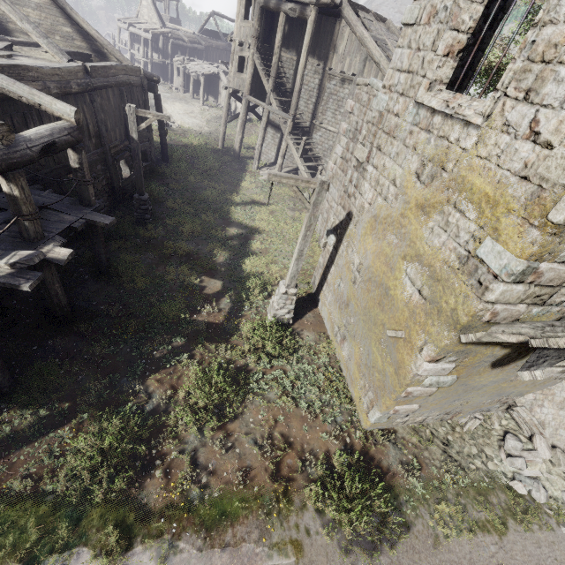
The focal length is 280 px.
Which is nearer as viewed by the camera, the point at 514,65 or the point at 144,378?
the point at 514,65

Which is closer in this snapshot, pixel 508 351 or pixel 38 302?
pixel 508 351

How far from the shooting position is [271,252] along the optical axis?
45.2ft

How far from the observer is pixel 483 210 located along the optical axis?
446 cm

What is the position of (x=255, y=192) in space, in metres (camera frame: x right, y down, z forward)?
(-1.79, -5.96, 18.80)

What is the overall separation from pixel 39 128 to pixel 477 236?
9.74m

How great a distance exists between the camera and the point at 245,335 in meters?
9.55

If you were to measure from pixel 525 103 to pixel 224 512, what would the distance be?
8.61 m

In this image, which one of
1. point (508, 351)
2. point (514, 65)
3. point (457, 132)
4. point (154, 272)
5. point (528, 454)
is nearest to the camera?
point (514, 65)

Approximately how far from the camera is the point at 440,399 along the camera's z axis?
6.75 meters

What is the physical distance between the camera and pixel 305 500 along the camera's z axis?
596cm

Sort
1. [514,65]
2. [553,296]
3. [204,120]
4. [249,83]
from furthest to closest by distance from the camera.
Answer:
[204,120] → [249,83] → [553,296] → [514,65]

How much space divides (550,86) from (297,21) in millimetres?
20305

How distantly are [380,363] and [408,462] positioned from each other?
258 centimetres

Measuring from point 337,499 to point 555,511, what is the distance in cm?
504

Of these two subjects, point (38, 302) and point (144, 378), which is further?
point (38, 302)

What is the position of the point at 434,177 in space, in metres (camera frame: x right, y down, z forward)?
(2.96, -2.05, 5.49)

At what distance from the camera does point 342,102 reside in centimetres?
1769

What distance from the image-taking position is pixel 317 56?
1792 cm

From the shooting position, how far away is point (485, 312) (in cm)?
459

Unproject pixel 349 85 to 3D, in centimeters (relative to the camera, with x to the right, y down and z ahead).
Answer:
(404, -1195, 1711)

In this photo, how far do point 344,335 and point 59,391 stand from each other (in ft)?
25.5

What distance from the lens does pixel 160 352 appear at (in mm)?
8508
